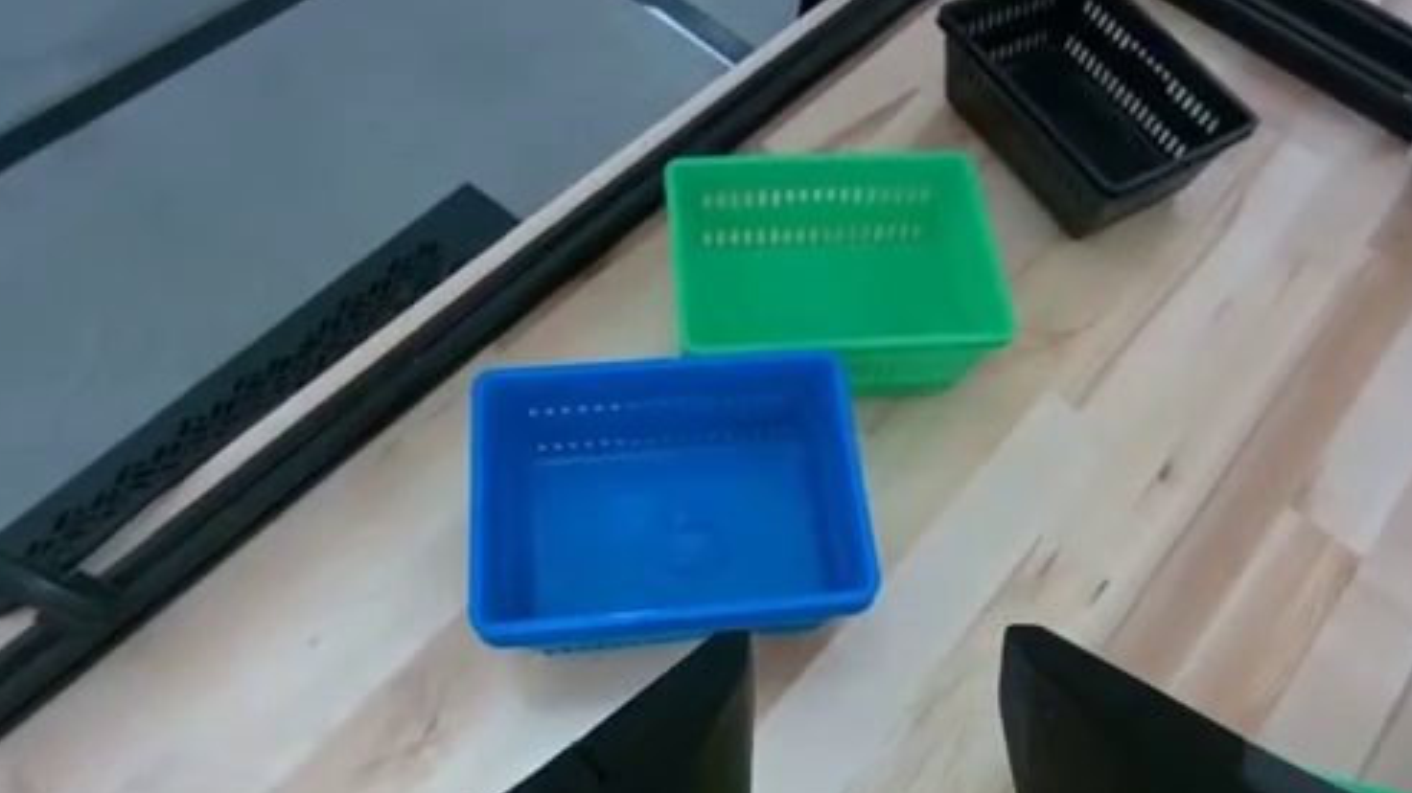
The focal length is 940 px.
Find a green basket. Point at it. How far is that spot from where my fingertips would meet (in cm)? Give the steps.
Where the fingertips would meet: pixel (877, 672), depth ≈ 11.0 cm
Green basket: pixel (835, 257), depth ≈ 50.8 cm
Ahead = object depth - fingertip depth = 50.8 - 11.0 = 39.8 cm
Right of the fingertips ≈ 1.4 cm
Down from the fingertips ≈ -15.7 cm
Straight-line distance = sqrt(ahead^2 + right^2 + down^2) = sqrt(39.8^2 + 1.4^2 + (-15.7)^2) = 42.8 cm
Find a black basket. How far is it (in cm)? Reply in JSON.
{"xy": [1085, 96], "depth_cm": 56.9}
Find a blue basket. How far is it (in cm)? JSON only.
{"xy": [671, 515], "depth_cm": 43.0}
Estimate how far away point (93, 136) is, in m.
1.633
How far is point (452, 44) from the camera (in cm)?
180.7
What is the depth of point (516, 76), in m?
1.781
